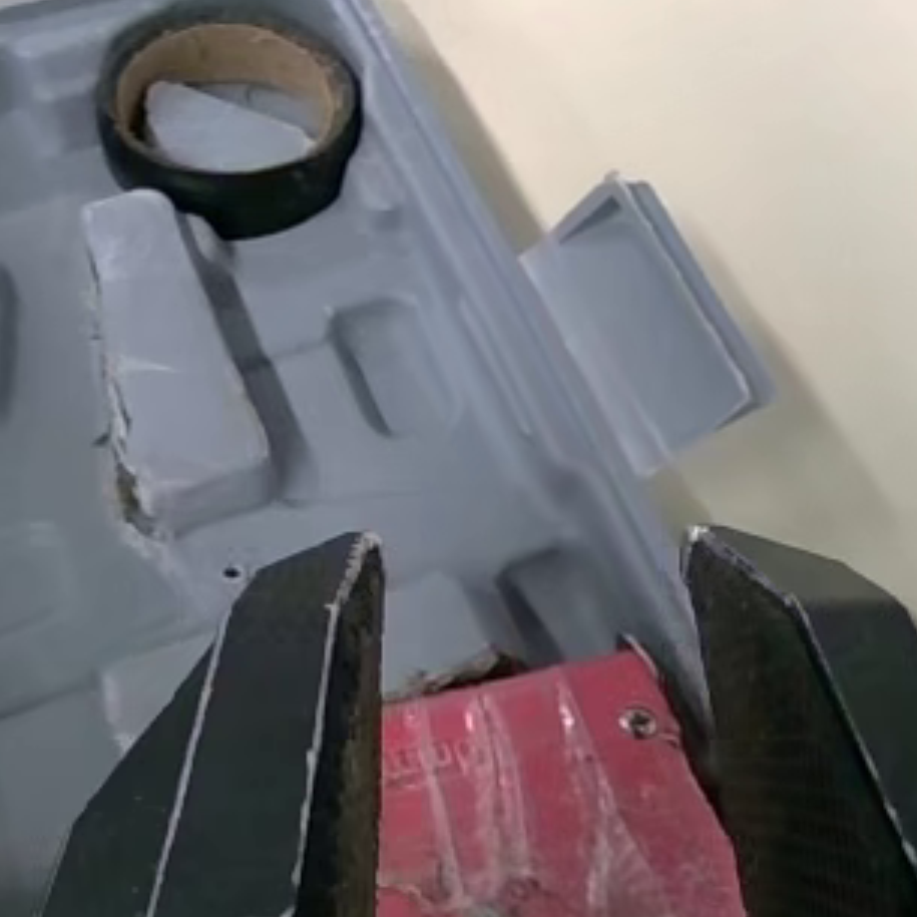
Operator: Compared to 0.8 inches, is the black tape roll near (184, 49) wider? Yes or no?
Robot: Yes
